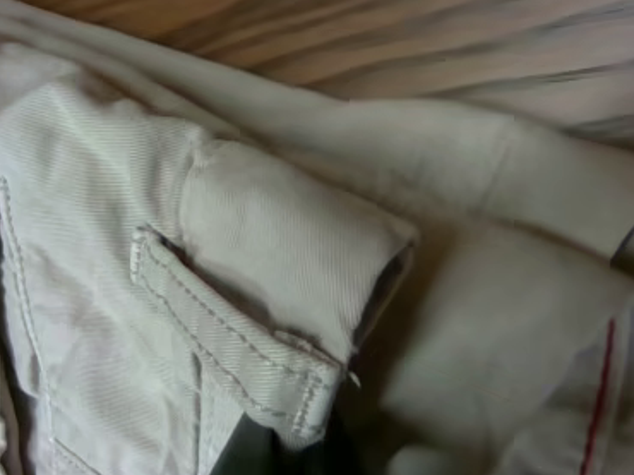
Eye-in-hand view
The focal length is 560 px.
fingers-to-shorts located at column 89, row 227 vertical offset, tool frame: Up 0.016 meters.
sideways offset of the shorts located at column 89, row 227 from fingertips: Left 0.048 meters.
